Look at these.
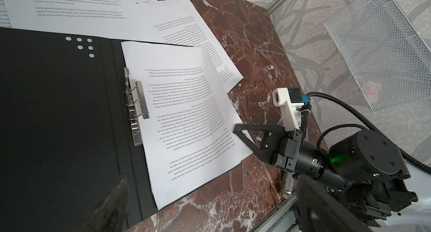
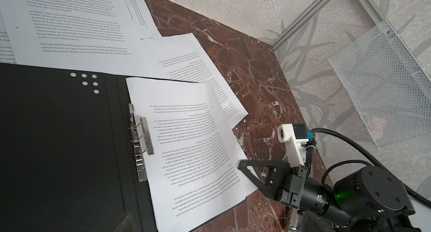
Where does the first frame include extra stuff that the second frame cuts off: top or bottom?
bottom
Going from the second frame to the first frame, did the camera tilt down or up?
down
